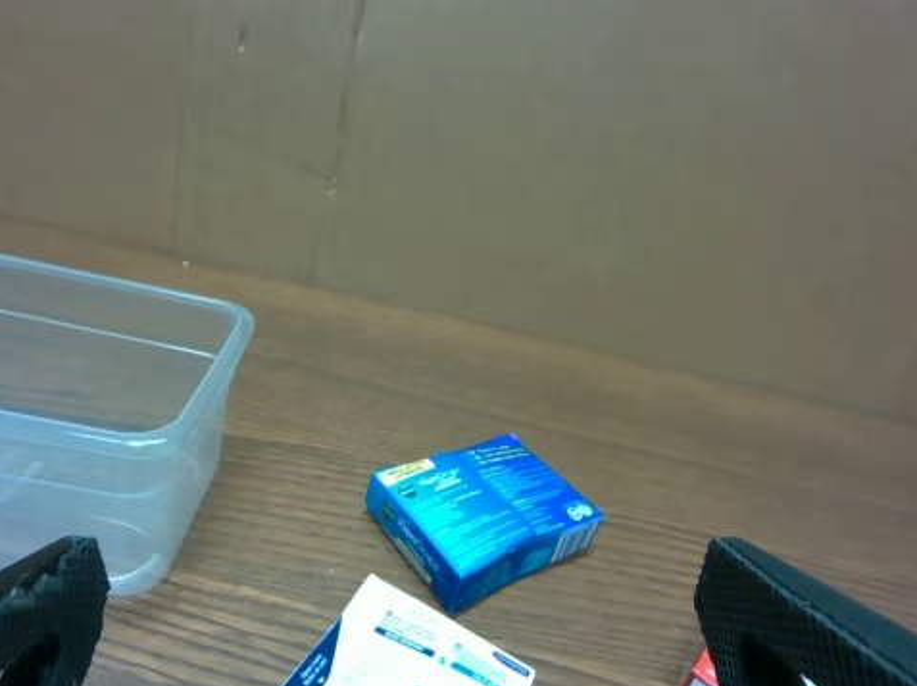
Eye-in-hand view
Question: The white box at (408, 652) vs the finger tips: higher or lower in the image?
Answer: In the image, the white box at (408, 652) appears lower than the finger tips.

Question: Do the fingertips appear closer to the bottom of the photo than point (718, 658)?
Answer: No.

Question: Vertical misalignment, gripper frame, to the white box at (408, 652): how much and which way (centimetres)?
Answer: Moving 14.2 cm down aligns it.

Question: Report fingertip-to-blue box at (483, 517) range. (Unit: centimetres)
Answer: The fingertips are 24.8 cm from the blue box at (483, 517).

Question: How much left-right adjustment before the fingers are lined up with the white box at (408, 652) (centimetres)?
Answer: 0.6 cm to the right or so.

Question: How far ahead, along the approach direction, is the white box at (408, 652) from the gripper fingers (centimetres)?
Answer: About 10.1 cm, forward only.

